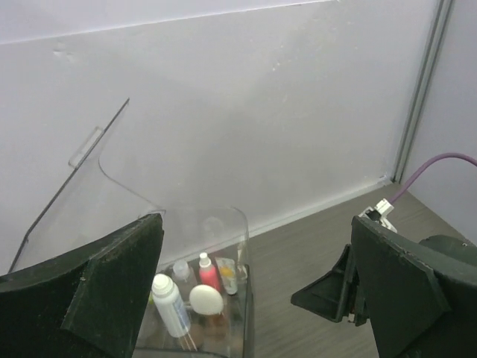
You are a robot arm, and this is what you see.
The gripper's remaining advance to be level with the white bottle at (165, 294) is 0.113 metres.
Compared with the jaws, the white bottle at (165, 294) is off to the left.
